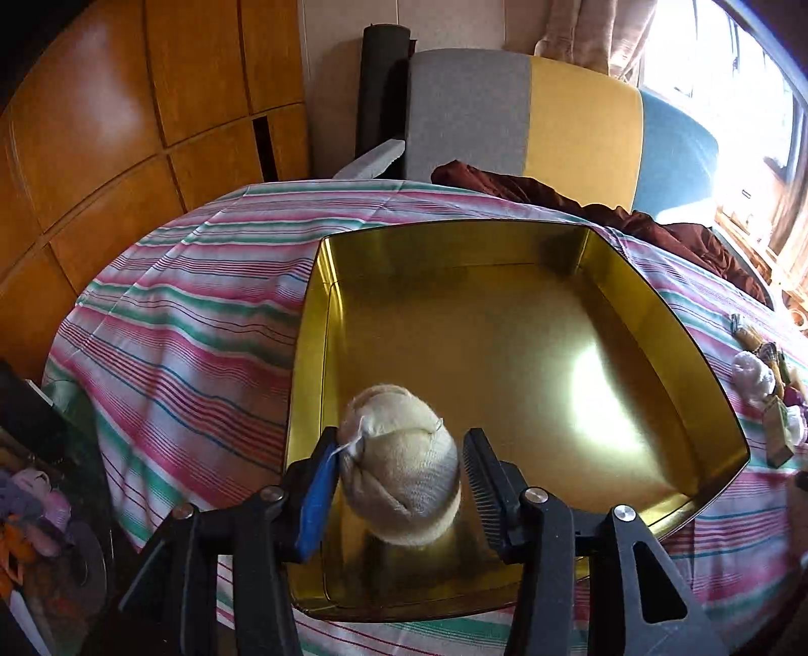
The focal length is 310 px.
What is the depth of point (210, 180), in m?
0.676
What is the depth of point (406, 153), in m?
0.841
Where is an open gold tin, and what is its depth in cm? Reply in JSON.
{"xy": [505, 353], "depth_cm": 22.6}
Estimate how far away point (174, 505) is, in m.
0.147
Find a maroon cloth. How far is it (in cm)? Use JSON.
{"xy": [613, 219], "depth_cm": 39.1}
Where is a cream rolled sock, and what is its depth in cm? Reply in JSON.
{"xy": [402, 465], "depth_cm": 9.5}
